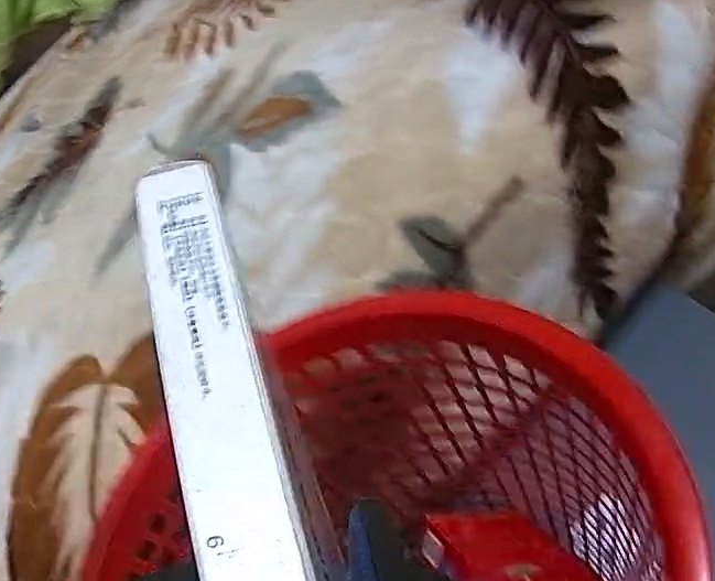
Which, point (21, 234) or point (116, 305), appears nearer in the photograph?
point (116, 305)

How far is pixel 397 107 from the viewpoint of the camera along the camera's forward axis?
30.6cm

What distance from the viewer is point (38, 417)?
0.293 metres

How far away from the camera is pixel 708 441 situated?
323mm

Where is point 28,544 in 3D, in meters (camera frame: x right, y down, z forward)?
(-0.147, 0.113, 0.263)

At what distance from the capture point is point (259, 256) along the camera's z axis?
0.293 metres

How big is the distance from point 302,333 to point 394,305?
1.39 inches

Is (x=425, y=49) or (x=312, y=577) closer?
(x=312, y=577)

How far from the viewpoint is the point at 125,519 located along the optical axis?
0.748ft

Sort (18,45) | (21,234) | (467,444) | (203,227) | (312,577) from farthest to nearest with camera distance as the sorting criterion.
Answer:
(18,45) > (21,234) > (467,444) > (203,227) > (312,577)

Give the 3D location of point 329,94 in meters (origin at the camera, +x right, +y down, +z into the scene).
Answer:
(-0.013, -0.100, 0.335)

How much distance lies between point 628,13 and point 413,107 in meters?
0.116

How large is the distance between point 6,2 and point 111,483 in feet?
2.197

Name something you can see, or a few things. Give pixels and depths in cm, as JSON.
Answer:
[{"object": "white box", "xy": [247, 514], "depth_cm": 9.8}]

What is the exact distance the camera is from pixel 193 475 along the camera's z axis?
0.102m

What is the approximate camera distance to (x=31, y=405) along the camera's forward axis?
299 mm

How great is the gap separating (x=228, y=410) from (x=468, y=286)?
18.0cm

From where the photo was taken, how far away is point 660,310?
0.371 m
